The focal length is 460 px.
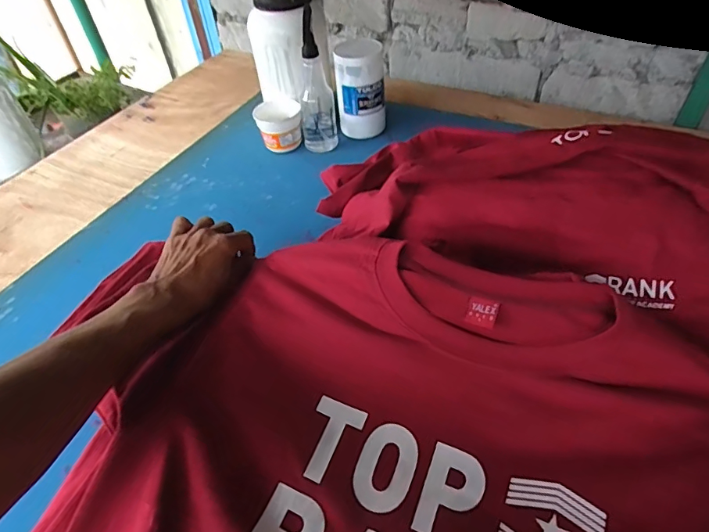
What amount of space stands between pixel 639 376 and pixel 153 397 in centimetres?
40.4

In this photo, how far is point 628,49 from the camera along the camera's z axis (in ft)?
3.39

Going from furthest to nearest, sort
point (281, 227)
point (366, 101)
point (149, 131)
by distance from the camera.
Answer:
1. point (149, 131)
2. point (366, 101)
3. point (281, 227)

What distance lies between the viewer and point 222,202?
87.0 cm

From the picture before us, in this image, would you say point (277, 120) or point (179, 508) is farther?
point (277, 120)

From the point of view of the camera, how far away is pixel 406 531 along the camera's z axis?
34.1cm

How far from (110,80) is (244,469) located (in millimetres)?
1156

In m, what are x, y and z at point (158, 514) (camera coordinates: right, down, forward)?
(-0.149, 0.188, 0.351)

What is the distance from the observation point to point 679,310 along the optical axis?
47.3cm

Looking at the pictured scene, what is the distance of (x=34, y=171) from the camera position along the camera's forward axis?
96.0 centimetres

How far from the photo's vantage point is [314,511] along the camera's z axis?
35.6cm

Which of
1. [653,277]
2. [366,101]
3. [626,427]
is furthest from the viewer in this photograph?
[366,101]

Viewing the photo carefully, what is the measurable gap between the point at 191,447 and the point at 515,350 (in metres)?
0.28

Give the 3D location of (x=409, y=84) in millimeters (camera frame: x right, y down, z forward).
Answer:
(135, -446, 1142)

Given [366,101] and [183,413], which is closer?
[183,413]

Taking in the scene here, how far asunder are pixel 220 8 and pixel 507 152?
1294mm

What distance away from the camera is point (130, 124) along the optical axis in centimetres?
108.5

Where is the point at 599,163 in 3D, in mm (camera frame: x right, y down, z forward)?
(275, -114, 520)

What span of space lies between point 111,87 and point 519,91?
103.8cm

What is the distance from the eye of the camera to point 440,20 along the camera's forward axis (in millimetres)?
1178

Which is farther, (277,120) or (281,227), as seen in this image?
(277,120)

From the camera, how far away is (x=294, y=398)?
411 millimetres

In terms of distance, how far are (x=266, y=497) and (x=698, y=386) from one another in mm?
363
